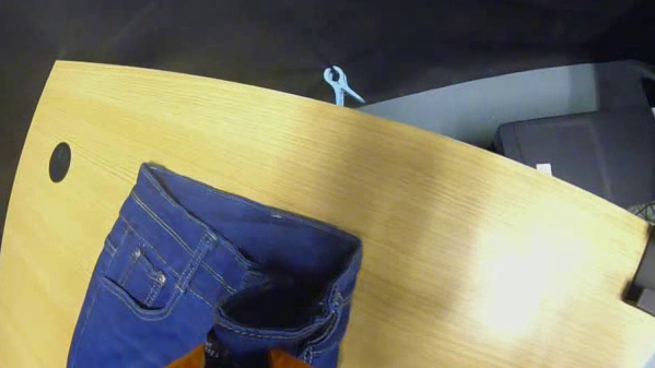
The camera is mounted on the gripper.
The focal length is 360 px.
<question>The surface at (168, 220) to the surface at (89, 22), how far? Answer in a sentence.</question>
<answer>The Euclidean distance from the surface at (168, 220) to the surface at (89, 22) measures 41.2 cm.</answer>
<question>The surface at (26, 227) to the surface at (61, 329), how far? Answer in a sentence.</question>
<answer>The Euclidean distance from the surface at (26, 227) to the surface at (61, 329) measures 17.9 cm.</answer>
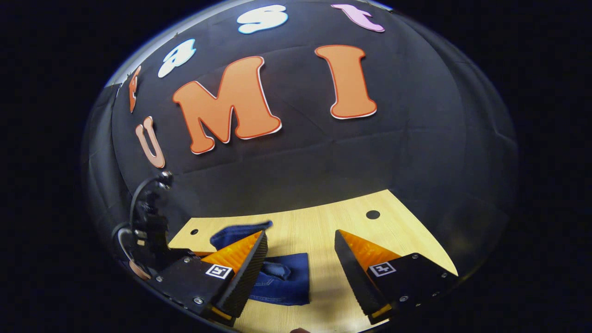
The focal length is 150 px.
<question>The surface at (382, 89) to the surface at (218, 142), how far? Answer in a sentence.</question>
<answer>The Euclidean distance from the surface at (382, 89) to the surface at (218, 142) measures 59.9 cm.</answer>
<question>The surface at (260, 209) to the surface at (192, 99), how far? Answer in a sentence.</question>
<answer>The Euclidean distance from the surface at (260, 209) to the surface at (192, 99) measures 60.4 cm.</answer>
